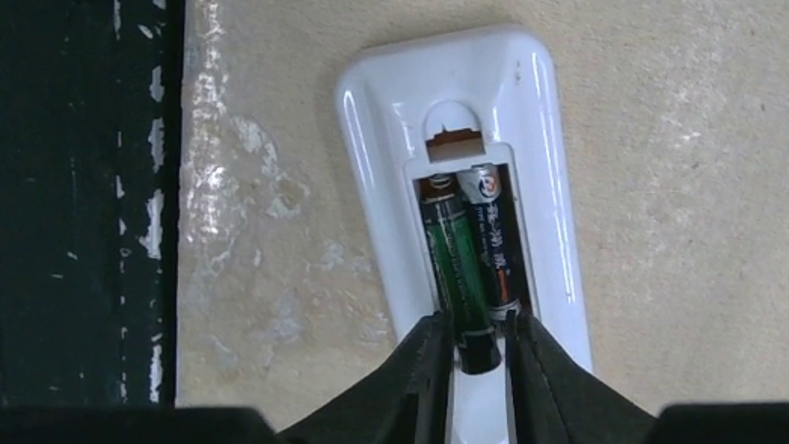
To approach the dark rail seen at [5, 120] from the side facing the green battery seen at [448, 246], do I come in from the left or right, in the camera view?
right

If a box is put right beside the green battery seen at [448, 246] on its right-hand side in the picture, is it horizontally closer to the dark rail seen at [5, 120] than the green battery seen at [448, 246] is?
no

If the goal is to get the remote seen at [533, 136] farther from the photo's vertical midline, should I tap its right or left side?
left

